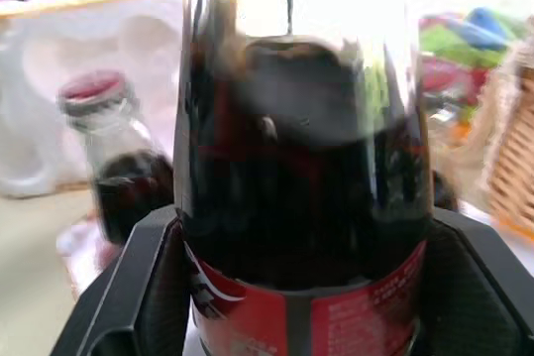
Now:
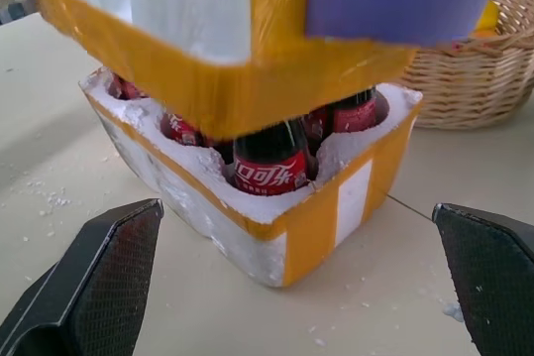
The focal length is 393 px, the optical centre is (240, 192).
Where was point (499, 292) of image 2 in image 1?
on the gripper
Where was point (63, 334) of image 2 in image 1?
on the gripper
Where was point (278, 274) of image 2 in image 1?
out of view
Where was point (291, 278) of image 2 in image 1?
out of view
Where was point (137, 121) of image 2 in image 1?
hidden
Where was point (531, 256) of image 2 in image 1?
on the gripper
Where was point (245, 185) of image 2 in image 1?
out of view
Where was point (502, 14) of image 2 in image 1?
out of view
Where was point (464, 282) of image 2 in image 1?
on the gripper
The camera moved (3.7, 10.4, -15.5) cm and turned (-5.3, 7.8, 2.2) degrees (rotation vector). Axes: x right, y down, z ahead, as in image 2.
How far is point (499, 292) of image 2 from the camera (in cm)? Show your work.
Same point in image 1: it moves with the camera, so can't triangulate
Depth ≈ 7.4 cm
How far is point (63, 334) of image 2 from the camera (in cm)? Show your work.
Same point in image 1: it moves with the camera, so can't triangulate
Depth ≈ 5.7 cm
